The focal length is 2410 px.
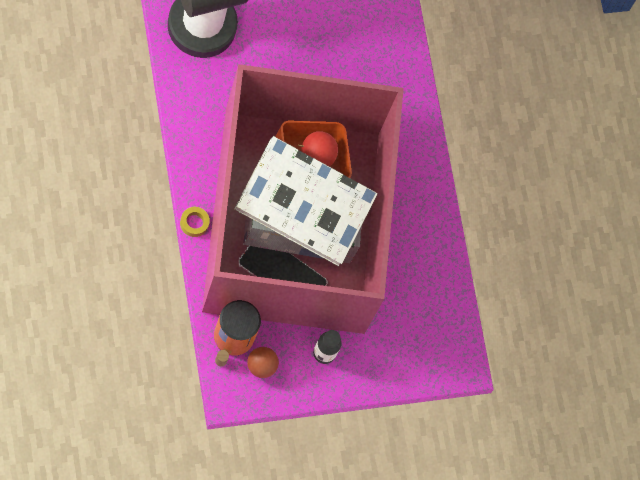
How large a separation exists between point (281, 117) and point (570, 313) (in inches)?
42.74

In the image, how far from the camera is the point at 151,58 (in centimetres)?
452.2

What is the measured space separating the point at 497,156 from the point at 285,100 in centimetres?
107.9

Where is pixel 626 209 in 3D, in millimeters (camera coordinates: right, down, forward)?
(685, -68, 5389)

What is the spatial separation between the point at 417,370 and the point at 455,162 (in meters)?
1.062

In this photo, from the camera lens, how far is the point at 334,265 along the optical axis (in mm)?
4434

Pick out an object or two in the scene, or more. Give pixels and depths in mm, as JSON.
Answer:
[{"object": "book", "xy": [305, 201], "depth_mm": 4271}]

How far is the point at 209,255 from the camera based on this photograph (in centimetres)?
438.0

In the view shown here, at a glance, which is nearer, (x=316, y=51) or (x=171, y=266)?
(x=316, y=51)

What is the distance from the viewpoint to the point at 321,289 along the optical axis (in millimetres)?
4187

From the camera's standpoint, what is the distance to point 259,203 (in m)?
4.253

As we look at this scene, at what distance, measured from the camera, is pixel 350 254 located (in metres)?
4.339

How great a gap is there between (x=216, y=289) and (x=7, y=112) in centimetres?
119.3

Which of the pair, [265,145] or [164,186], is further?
[164,186]

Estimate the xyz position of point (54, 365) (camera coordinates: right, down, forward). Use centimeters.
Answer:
(-56.1, 26.5, 509.5)

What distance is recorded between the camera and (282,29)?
4.571 metres

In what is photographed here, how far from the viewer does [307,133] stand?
14.429ft
